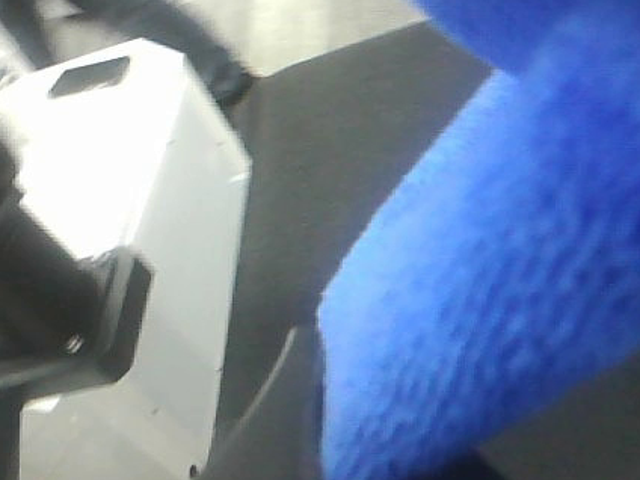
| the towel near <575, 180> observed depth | 6.8 centimeters |
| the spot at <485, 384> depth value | 7.3 centimeters |
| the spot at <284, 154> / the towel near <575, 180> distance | 55.7 centimeters |
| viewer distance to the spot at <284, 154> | 61.9 centimeters |
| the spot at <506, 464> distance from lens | 38.9 centimeters |
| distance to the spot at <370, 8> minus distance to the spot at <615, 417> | 170.3 centimeters |
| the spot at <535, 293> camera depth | 7.0 centimeters |
